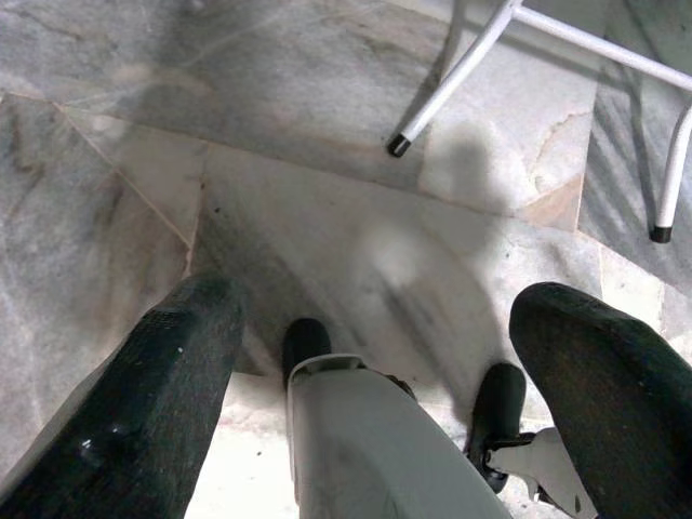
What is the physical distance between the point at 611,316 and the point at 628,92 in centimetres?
93.3

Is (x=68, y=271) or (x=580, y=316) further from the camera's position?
(x=68, y=271)

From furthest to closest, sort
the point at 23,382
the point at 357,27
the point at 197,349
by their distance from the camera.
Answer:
the point at 357,27, the point at 23,382, the point at 197,349

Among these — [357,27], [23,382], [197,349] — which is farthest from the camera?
[357,27]

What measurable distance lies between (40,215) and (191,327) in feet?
2.220

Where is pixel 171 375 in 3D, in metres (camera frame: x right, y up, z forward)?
(-0.025, -0.016, 0.061)

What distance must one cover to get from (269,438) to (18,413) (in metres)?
0.331

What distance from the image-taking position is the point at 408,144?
68.3 centimetres

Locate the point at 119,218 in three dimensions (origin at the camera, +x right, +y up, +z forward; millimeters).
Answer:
(-330, 63, 621)

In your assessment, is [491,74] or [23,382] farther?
[491,74]

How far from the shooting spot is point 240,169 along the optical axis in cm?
65.7

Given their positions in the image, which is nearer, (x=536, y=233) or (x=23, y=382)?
(x=23, y=382)

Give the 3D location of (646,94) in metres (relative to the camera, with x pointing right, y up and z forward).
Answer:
(0.556, 0.319, 0.821)

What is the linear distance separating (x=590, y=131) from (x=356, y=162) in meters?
0.442

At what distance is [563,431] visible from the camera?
8.4 cm

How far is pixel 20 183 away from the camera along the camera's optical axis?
0.603 m

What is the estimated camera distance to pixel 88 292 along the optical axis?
1.985ft

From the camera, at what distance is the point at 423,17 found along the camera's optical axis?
74.0cm

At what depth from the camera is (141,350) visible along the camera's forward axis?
0.209ft

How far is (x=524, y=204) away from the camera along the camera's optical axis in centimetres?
74.4

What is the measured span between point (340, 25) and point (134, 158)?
38.8 cm

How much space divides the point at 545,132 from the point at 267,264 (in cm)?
53.2

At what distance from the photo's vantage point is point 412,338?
2.229 feet
